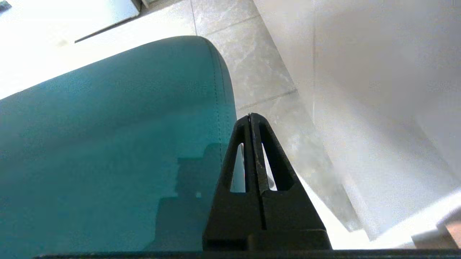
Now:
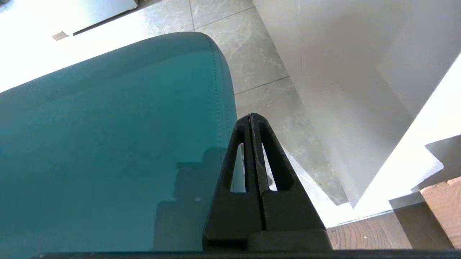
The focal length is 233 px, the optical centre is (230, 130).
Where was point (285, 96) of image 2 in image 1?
[293, 111]
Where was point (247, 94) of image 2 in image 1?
[253, 109]
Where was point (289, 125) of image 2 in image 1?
[298, 143]
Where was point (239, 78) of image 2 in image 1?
[244, 91]
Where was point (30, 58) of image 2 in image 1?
[31, 66]
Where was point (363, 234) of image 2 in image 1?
out of view
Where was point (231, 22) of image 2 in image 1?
[236, 31]
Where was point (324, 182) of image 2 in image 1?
[335, 207]
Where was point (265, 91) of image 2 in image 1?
[272, 105]
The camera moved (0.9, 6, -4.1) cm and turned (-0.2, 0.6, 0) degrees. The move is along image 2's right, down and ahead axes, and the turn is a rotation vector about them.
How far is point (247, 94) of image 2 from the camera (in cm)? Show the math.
Same point in image 1: (253, 109)
Lens distortion: small
Without the rotation = (253, 109) rotated by (0.2, -0.6, 0) degrees = (251, 108)
Disparity in y = 108 - 94 = 14 px
Pixels from centre = 108 - 130 = -22 px
Depth = (focal length * move down - pixels from centre * move ahead) / disparity = (233 * 6 - (-22) * (-4.1)) / 14 = (1398 - 90.2) / 14 = 1307.8 / 14 = 93.4 cm
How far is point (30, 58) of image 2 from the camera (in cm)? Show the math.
Same point in image 1: (31, 66)
Lens distortion: small
Without the rotation = (31, 66) rotated by (0.2, -0.6, 0) degrees = (27, 65)
Disparity in y = 65 - 58 = 7 px, too small to triangulate
Depth by eye ≈ 160.5 cm
